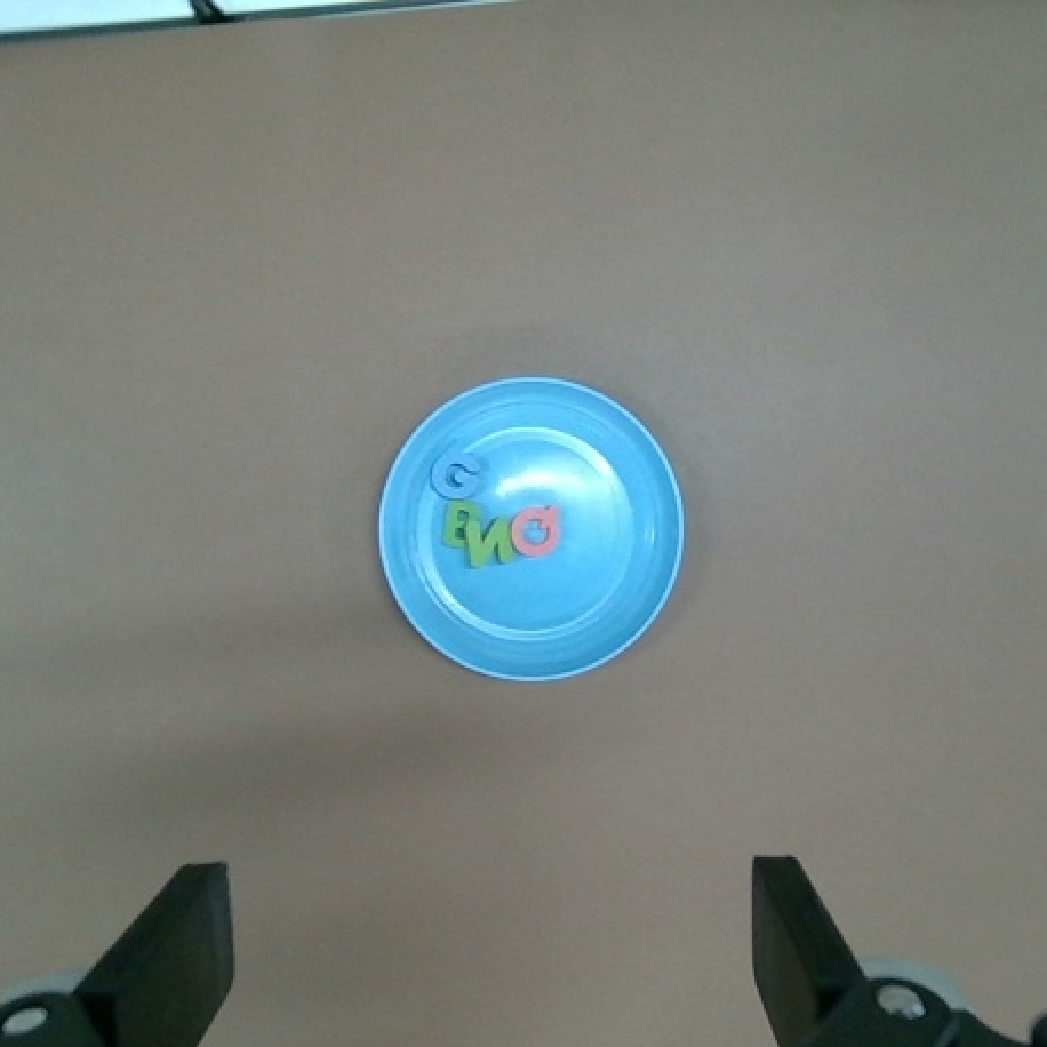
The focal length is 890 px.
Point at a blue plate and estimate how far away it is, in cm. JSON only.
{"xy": [531, 501], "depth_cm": 59.4}
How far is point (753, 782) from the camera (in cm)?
61.5
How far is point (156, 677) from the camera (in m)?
0.60
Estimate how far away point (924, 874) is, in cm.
62.3
